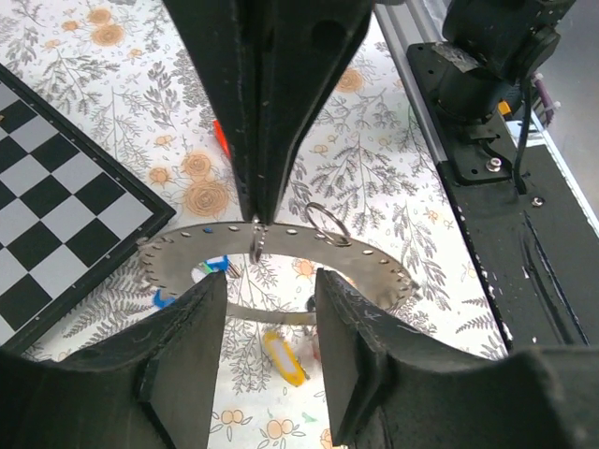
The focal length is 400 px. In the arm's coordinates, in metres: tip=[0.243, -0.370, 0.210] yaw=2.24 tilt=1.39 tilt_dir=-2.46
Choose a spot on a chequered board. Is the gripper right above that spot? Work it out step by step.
Chequered board: pixel (11, 212)
Spot straight below the gripper: (275, 374)
Error right in the picture ≈ -0.239 m
Error up in the picture ≈ 0.133 m
Picture right, in the arm's axes = (cos(yaw), sin(yaw)) = (cos(2.24), sin(2.24)) = (-0.620, 0.784)
Picture up, in the arm's axes = (-sin(yaw), cos(yaw)) = (-0.784, -0.620)
Move = error right × picture right + error up × picture up = -0.239 × (-0.620, 0.784) + 0.133 × (-0.784, -0.620) = (0.044, -0.270) m
Goal = tip + move = (0.243, -0.370) + (0.044, -0.270) = (0.287, -0.640) m
Distance to move = √(0.044² + (-0.270)²) = 0.274 m
Lined up (within 0.02 m)? 0.274 ≥ 0.02, so no
